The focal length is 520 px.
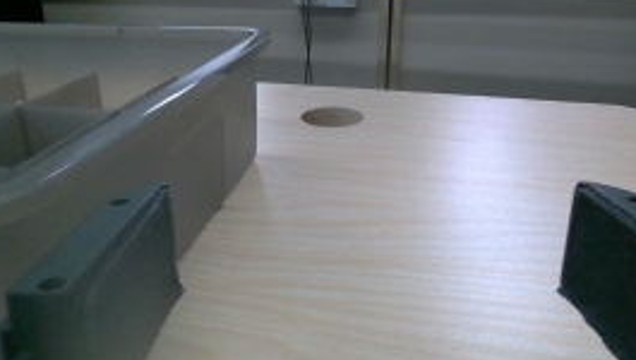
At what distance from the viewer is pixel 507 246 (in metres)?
0.24

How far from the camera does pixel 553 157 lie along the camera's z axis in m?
0.34

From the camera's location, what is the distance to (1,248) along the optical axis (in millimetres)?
131

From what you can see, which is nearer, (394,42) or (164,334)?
(164,334)

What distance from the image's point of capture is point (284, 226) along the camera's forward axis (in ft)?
0.86

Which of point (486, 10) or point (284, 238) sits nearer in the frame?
point (284, 238)

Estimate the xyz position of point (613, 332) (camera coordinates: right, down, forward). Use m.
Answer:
(0.047, 0.025, 0.083)

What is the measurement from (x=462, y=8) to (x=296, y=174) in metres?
1.10

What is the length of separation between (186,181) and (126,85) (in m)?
0.15

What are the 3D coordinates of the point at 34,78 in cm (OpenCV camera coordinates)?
(-19.3, -6.9, 35.6)

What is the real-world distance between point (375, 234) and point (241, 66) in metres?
0.11

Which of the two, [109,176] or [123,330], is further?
[109,176]

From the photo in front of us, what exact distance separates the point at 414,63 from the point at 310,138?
107.5 cm

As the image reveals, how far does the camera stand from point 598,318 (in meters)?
0.09

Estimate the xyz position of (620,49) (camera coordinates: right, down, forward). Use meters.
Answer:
(0.693, -0.300, 1.178)

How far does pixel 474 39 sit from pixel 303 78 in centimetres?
46.8

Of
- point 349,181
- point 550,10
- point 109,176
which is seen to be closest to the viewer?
point 109,176

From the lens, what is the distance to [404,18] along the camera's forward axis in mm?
1332

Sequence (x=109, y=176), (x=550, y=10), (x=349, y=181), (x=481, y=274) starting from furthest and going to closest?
(x=550, y=10), (x=349, y=181), (x=481, y=274), (x=109, y=176)

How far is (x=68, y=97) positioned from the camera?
0.32 m

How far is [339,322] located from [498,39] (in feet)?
4.01

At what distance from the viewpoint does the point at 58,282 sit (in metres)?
0.07

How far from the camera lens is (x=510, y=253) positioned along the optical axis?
0.24 metres
